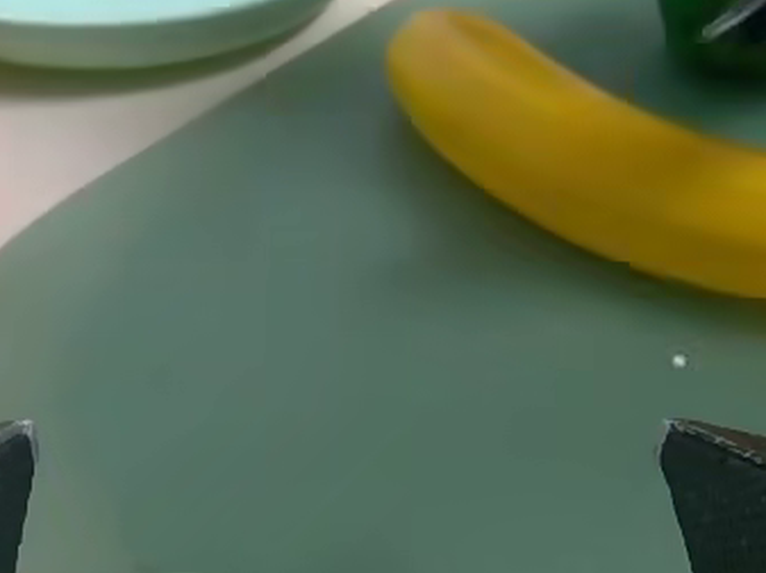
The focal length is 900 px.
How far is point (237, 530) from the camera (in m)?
0.16
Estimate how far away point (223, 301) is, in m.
0.20
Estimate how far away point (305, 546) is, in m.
0.16
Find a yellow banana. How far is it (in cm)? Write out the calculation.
Pixel: (671, 201)
Edges: (646, 270), (699, 135)
Size in the image = √((699 − 646)² + (270 − 135)²) = 145 px
Physical size ≈ 3.1 cm
Distance = focal length × physical size / size in the image = 900 × 3.1 / 145 = 19.2 cm
